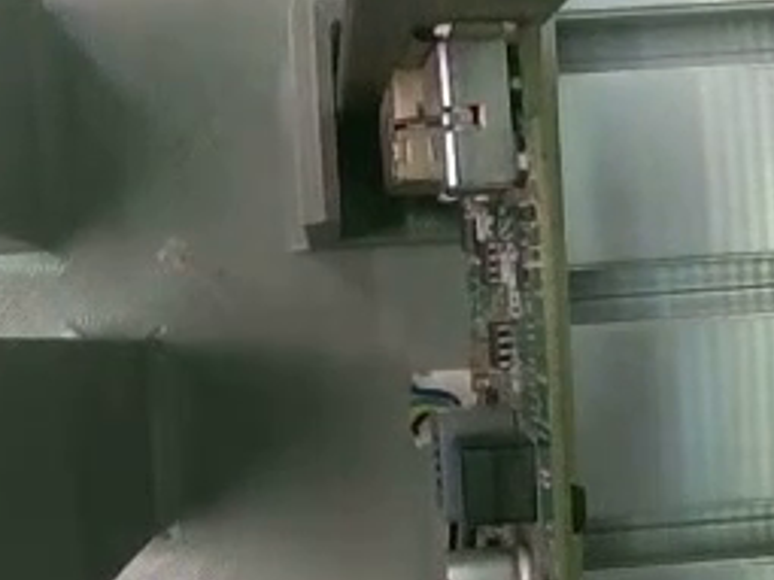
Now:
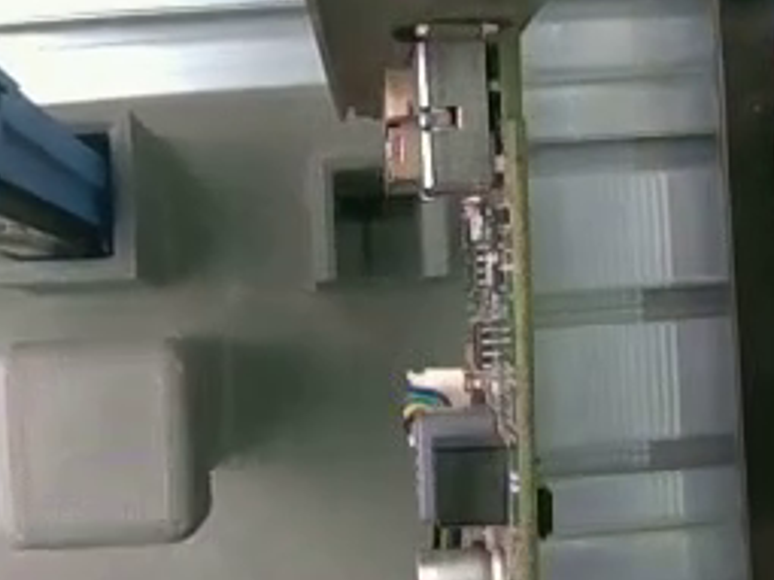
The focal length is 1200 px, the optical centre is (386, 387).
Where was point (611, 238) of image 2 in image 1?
[768, 172]
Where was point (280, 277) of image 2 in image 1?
[241, 233]
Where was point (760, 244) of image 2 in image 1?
out of view
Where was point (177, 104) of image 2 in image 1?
out of view
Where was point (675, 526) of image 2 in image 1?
out of view
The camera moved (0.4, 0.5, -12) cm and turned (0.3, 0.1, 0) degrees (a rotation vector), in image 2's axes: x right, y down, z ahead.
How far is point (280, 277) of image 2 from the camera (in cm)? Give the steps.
Same point in image 1: (241, 233)
Lens distortion: small
Without the rotation = (241, 233) rotated by (-0.3, -0.1, 0) degrees = (239, 239)
Shift in x = 239 - 280 = -41 px
Pixels from centre = 239 - 386 = -147 px
Depth = (focal length * move right - pixels from centre * move ahead) / shift = (1200 * 0.4 - (-147) * (-12)) / (-41) = (480 - 1764) / (-41) = -1284 / (-41) = 31.3 cm
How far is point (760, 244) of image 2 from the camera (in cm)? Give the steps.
Same point in image 1: out of view, so can't triangulate
Depth ~ 29.5 cm
